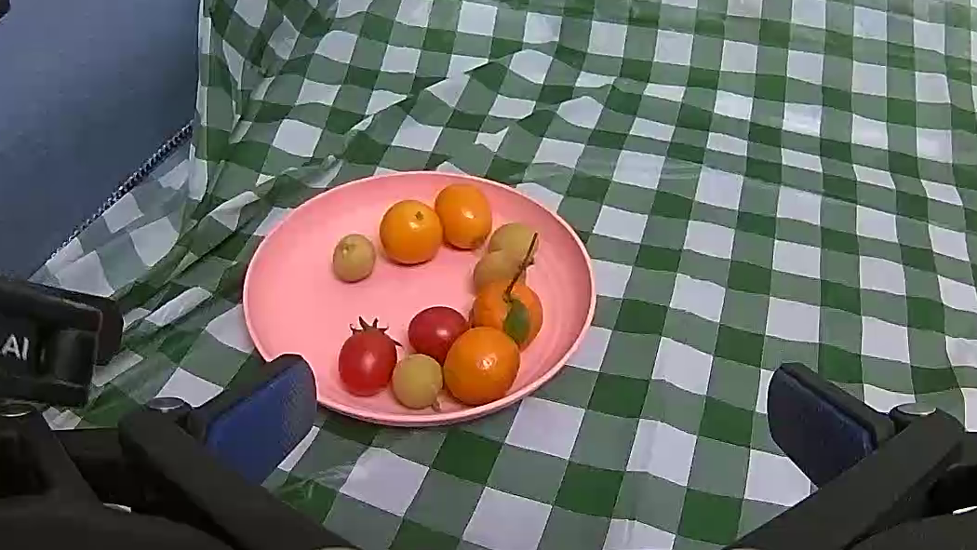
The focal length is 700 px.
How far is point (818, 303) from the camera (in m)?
0.412
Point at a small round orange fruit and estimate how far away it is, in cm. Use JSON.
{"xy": [408, 230], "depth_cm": 40.7}
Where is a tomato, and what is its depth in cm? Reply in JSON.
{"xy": [366, 360], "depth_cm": 33.2}
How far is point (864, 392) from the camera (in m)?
0.353
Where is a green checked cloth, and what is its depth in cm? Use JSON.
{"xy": [877, 16], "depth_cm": 58.3}
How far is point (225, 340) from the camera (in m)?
0.358
